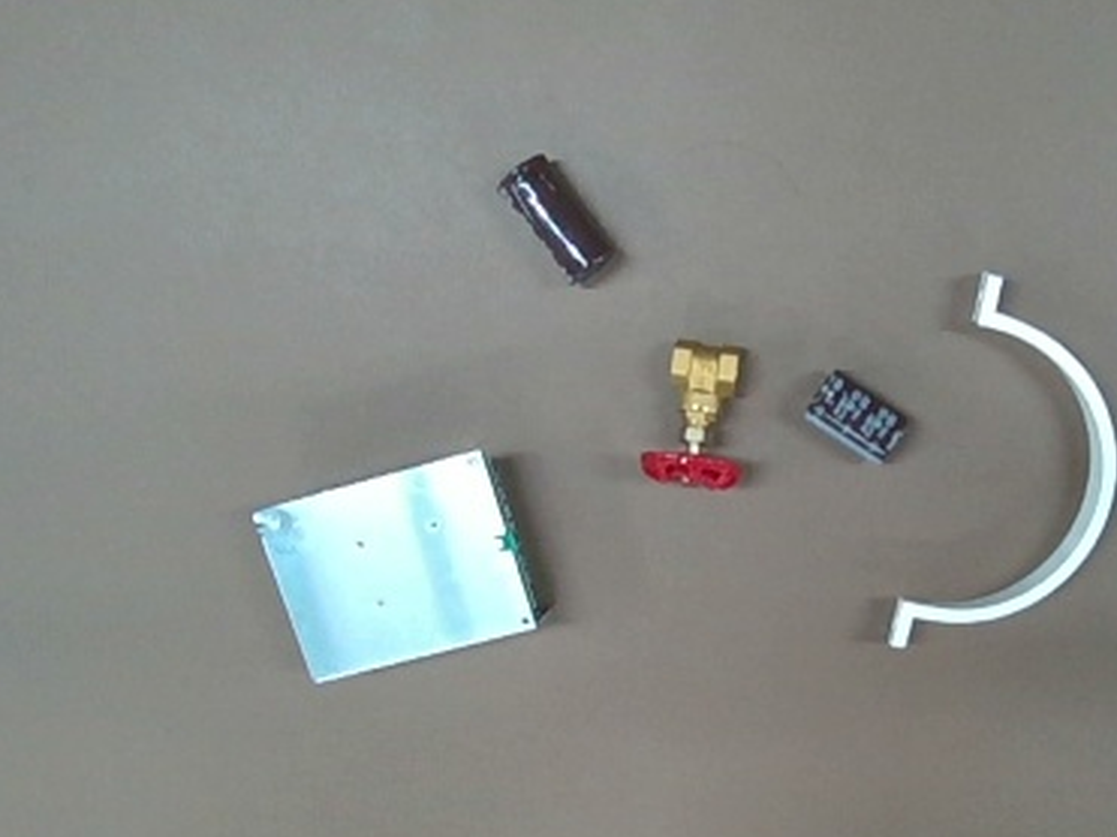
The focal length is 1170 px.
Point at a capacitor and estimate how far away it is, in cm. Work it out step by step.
Location: (558, 221)
Edge pixels: (517, 164), (604, 272)
Apparent size = √((604 − 517)² + (272 − 164)²) = 139 px
True size ≈ 6.8 cm
Distance = focal length × true size / apparent size = 1170 × 6.8 / 139 = 57.2 cm
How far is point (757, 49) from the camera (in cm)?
58.1
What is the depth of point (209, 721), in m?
0.679
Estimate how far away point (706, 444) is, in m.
0.626
